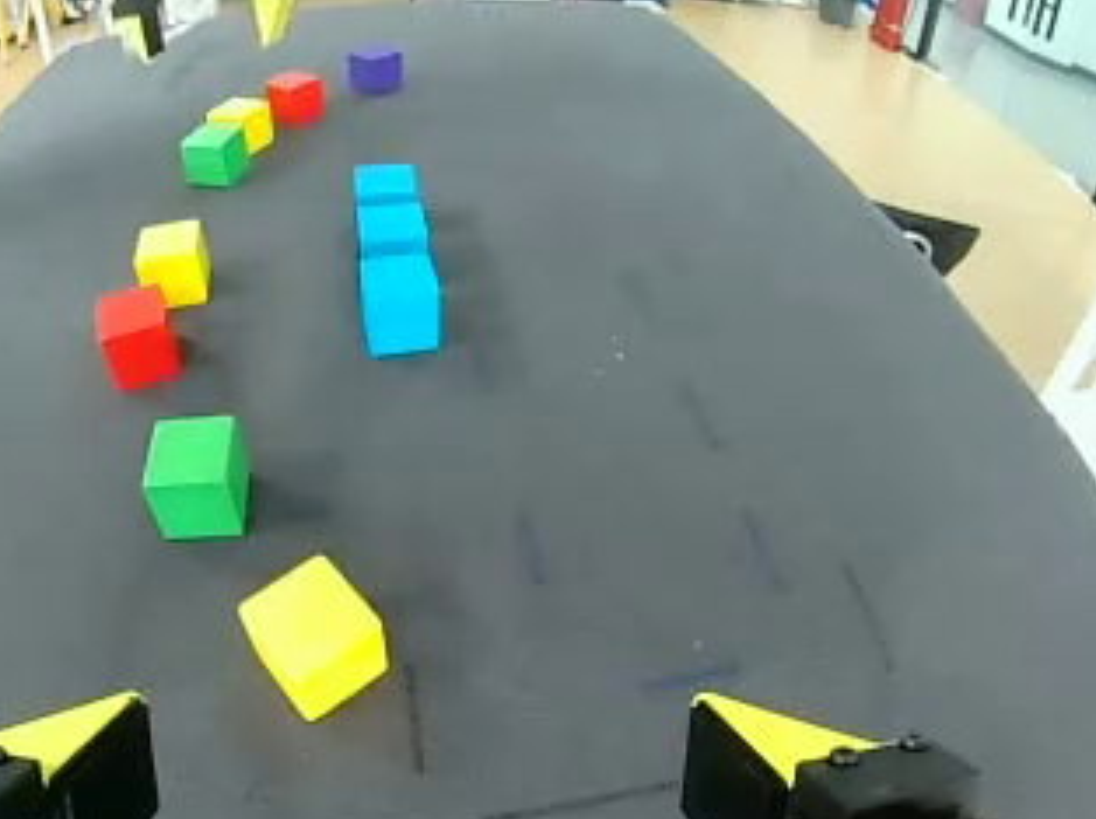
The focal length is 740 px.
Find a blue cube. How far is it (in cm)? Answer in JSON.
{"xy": [397, 281], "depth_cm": 29.9}
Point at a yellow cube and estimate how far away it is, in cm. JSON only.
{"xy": [309, 628], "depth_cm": 19.3}
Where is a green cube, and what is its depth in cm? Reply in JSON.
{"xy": [194, 463], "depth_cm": 23.3}
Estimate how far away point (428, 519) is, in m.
0.26
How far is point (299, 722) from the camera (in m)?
0.21
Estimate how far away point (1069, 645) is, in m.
0.21
